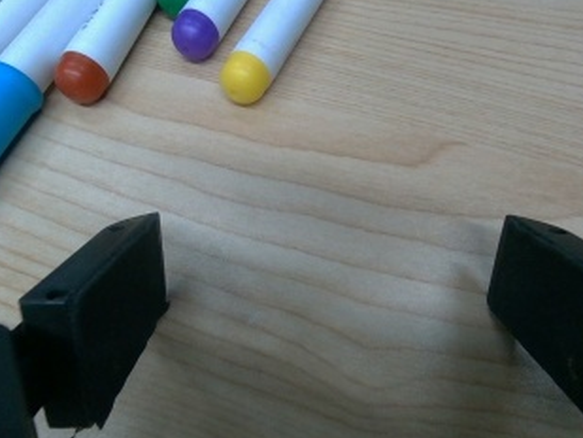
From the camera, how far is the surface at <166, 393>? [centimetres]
9.3

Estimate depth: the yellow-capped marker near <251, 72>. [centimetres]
12.2

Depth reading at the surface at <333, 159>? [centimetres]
12.2

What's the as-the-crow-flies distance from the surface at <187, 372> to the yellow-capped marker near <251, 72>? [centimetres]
8.5

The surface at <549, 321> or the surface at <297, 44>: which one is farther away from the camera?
surface at <297, 44>

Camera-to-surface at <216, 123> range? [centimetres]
12.8

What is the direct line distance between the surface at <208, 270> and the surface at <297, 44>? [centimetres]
8.7

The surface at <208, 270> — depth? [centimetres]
10.6

